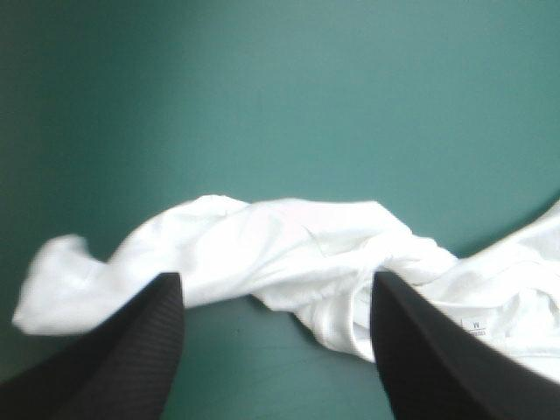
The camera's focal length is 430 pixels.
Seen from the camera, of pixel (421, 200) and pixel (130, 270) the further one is pixel (421, 200).
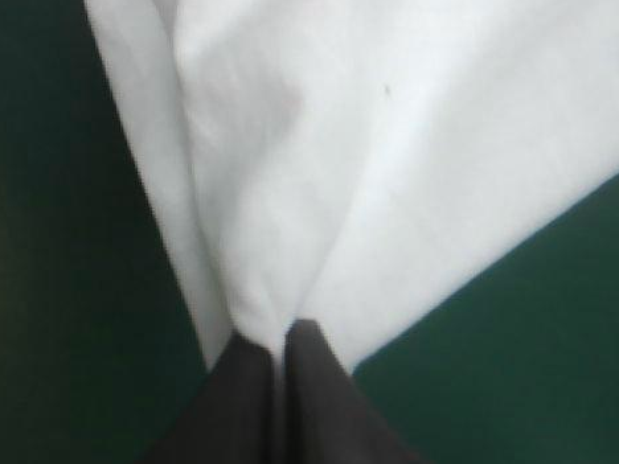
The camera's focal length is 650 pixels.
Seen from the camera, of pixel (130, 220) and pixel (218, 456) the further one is pixel (130, 220).
